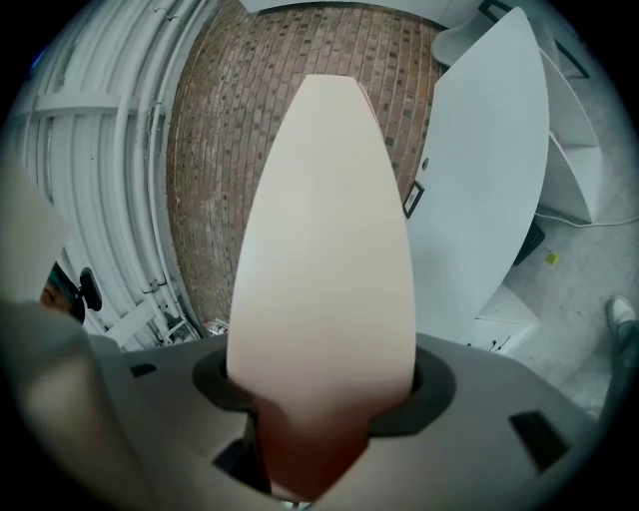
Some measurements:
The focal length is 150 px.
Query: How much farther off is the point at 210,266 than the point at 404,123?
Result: 59.4cm
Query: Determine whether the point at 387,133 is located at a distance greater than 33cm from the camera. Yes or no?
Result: yes
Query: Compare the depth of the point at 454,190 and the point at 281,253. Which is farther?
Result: the point at 454,190
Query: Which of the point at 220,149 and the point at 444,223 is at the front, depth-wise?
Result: the point at 444,223
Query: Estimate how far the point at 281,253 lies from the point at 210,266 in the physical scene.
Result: 143.0cm
